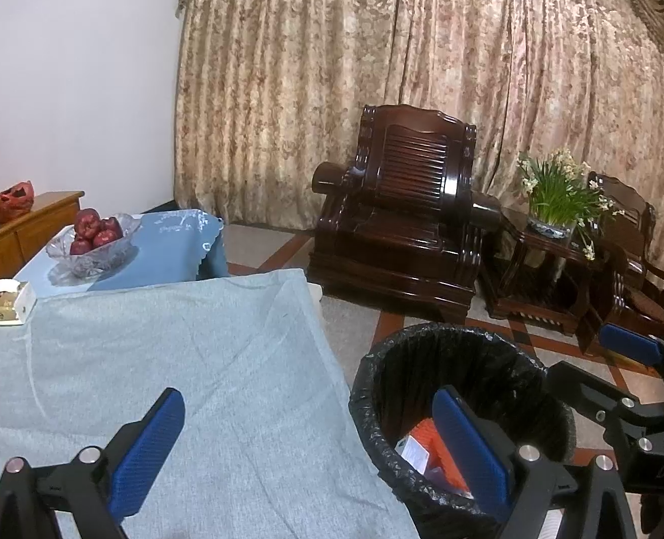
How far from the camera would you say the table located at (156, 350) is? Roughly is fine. It's about 16 in away.
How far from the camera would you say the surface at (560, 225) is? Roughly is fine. It's about 51 in away.
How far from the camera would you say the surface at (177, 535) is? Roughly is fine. It's about 7 in away.
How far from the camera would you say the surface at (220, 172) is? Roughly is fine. It's about 88 in away.
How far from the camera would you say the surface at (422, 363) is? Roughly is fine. It's about 19 in away.
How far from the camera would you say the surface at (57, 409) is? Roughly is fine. It's about 10 in away.
